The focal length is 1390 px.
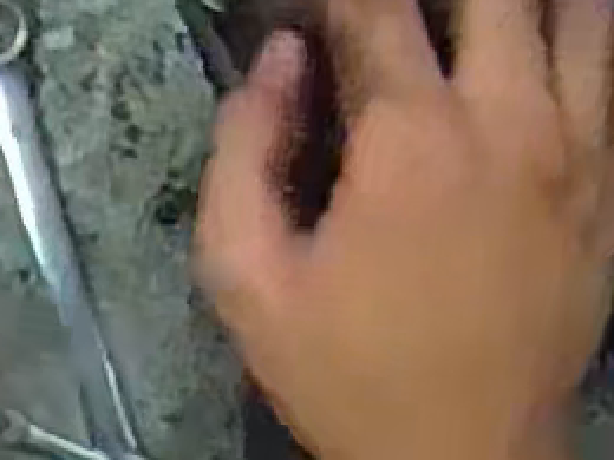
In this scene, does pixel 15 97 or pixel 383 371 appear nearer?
pixel 383 371

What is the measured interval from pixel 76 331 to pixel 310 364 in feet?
0.795

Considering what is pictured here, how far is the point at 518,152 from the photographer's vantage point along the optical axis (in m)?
0.304

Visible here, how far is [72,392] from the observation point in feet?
1.785

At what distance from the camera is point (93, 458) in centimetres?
55.0

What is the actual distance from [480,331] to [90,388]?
272 mm

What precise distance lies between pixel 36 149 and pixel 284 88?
0.223m

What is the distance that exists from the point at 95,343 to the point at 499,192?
10.96 inches

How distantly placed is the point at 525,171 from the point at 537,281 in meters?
0.027

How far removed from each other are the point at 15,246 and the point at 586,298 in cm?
27.0

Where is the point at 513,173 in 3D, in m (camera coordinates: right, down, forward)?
(0.044, -0.012, 0.303)

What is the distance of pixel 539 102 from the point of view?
309mm

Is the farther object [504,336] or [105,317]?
[105,317]

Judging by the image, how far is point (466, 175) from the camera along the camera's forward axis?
0.299 meters

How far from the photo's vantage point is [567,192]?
0.315 metres

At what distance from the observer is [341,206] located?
30.8 cm

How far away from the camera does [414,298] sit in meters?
0.305

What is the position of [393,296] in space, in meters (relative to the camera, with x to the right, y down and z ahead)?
(0.019, 0.014, 0.307)

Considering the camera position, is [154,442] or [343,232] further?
[154,442]

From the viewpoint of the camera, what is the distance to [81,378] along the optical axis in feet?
1.785

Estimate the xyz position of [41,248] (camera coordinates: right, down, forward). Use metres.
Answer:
(-0.104, 0.007, 0.535)
